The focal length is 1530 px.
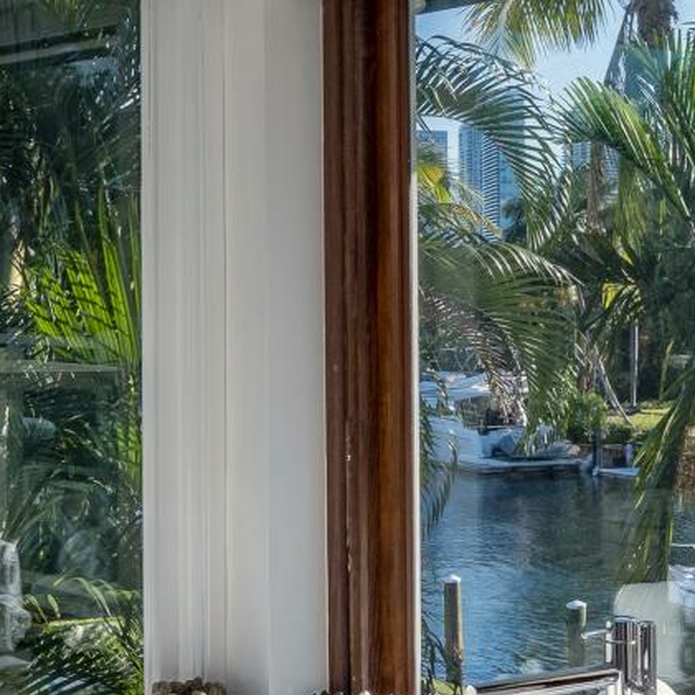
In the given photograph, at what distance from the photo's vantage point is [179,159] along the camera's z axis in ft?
10.3

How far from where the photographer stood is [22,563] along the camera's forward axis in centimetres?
295

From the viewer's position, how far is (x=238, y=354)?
3.08 m

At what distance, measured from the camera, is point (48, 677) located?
2.97 m

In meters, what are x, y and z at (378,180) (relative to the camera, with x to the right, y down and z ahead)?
(0.06, -0.33, 3.15)

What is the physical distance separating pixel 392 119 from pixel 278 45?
0.88 ft

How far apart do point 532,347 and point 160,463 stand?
0.79m

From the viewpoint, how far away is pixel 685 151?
2725mm

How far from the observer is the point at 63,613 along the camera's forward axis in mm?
3006

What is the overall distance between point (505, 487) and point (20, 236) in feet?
3.48

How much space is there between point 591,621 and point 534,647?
0.14 meters

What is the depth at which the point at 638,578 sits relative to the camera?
276 centimetres

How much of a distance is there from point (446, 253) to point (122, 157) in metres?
0.68

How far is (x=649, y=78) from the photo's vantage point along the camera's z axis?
278cm

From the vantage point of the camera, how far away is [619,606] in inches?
110

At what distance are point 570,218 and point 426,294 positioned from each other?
36cm

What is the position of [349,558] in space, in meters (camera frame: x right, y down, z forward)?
(0.00, 0.43, 3.11)

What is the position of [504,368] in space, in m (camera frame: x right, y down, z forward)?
(0.30, 0.04, 2.97)
